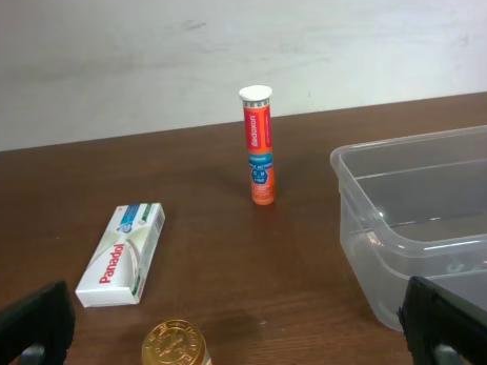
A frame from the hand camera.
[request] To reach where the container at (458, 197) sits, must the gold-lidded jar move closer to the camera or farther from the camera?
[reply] farther
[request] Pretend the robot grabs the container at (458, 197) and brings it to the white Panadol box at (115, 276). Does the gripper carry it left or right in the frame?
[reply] left
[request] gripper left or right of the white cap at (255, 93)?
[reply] left
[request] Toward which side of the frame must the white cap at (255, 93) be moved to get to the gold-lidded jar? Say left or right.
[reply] left
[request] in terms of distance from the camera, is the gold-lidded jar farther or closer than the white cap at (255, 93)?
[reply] closer
